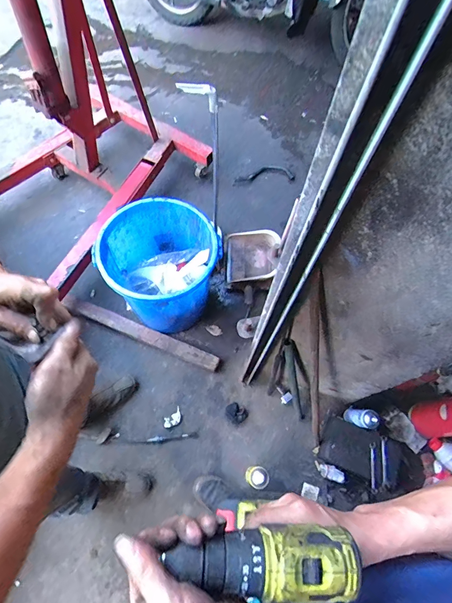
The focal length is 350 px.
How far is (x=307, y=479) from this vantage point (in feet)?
4.447

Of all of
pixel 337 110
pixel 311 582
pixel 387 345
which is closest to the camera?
pixel 311 582

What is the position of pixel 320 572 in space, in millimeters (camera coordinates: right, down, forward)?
(77, 220, 286)

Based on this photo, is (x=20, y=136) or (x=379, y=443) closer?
(x=379, y=443)

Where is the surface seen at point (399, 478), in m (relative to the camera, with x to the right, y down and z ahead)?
(0.674, 0.684, 1.363)

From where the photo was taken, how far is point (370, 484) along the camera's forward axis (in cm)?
134.9

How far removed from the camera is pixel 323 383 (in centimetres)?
127.2

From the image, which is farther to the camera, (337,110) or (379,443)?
(379,443)

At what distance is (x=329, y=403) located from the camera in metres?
1.516

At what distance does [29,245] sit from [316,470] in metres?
1.655

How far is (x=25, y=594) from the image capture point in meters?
1.153

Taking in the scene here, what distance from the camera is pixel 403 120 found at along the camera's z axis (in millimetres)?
366

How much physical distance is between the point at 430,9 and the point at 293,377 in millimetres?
1078

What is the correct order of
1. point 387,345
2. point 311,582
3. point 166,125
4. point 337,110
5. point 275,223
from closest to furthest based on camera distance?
1. point 311,582
2. point 337,110
3. point 387,345
4. point 166,125
5. point 275,223

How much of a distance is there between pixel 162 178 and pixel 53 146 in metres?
0.552

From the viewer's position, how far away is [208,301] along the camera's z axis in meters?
1.590

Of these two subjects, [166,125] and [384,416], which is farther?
[166,125]

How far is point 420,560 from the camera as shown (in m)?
0.372

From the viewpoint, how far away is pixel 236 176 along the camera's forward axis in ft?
6.134

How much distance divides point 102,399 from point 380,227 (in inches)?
48.74

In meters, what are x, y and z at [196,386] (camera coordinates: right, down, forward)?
(-0.123, 0.355, 1.468)

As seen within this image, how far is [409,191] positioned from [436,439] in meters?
1.359

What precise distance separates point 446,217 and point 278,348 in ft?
2.235
